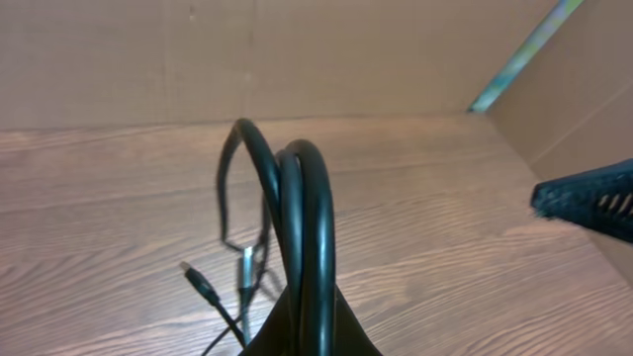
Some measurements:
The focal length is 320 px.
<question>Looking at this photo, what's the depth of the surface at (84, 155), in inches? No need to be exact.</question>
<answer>Roughly 22in</answer>
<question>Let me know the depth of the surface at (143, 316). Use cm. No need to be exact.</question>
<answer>Roughly 43cm</answer>
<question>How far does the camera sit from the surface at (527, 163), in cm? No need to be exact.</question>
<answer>Roughly 88cm</answer>
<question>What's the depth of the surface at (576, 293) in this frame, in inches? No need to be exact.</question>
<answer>Roughly 26in</answer>
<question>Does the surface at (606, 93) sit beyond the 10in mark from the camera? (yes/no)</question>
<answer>Yes</answer>
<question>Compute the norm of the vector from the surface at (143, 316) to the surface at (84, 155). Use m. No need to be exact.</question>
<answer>Roughly 0.31m</answer>
